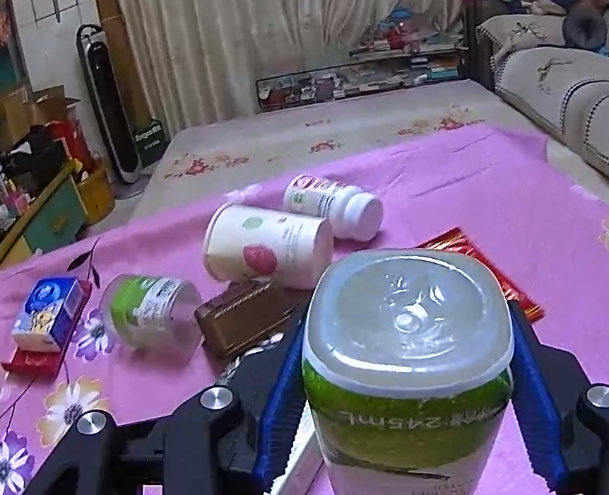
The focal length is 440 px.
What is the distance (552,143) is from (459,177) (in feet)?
4.592

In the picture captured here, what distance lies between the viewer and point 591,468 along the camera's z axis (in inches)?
2.17

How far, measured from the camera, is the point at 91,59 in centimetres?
196.2

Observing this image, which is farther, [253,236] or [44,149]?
[44,149]

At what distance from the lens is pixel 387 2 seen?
2485 millimetres

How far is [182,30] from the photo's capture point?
2.479m

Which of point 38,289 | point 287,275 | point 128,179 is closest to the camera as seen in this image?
point 287,275

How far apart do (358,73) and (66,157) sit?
1.721 meters

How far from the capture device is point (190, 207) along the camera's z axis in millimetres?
445

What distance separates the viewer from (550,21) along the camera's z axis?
5.686 ft

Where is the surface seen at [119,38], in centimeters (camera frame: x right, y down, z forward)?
(-124.5, -125.1, 235.6)

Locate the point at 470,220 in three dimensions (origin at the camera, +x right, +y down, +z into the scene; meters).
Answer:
(0.149, -0.024, 0.371)

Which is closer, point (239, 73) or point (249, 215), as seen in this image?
point (249, 215)

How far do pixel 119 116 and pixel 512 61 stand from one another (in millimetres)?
2100

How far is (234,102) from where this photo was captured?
9.024 feet

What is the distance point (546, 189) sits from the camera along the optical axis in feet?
1.242

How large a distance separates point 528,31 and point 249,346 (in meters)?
2.146

